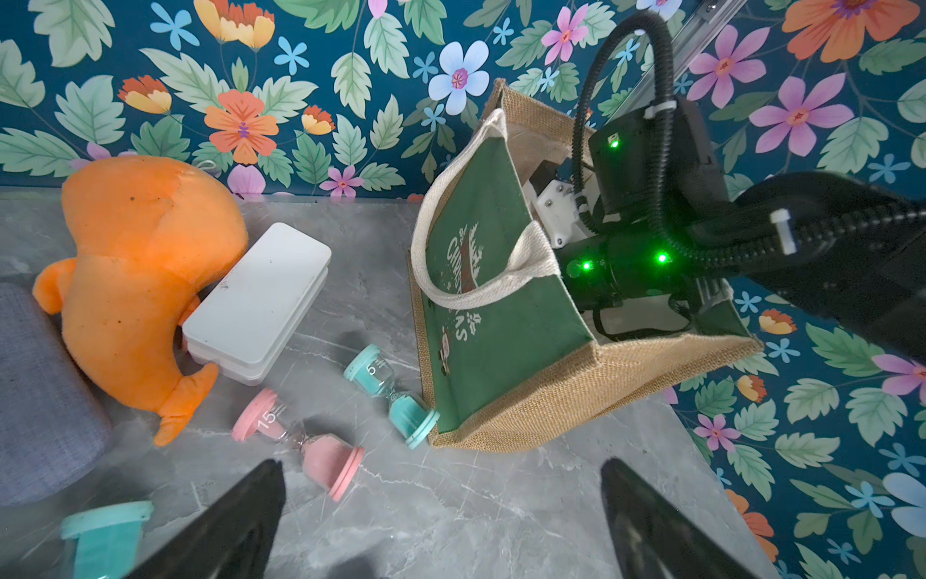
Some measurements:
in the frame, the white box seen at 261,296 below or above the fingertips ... Above.
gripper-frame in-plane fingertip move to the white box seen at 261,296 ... 16.9 centimeters to the left, 4.9 centimeters down.
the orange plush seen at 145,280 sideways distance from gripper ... 23.4 centimeters to the left.
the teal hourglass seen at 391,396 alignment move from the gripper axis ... 5.8 centimeters to the left, 15.4 centimeters down.
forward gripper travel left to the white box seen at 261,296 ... 19.9 centimeters.
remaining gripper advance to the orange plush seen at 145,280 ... 16.5 centimeters.
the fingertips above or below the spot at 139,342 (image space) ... Below.
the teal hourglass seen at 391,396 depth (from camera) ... 33.4 centimeters.
